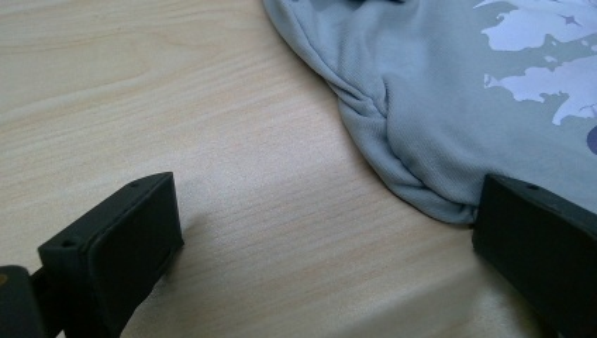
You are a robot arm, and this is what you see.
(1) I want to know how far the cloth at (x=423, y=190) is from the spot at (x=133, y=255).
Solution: Close to 84 mm.
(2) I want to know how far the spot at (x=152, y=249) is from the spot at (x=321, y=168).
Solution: Close to 58 mm.
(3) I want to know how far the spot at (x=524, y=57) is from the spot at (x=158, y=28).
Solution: Close to 158 mm.
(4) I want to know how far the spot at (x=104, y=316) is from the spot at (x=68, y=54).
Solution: Close to 125 mm.
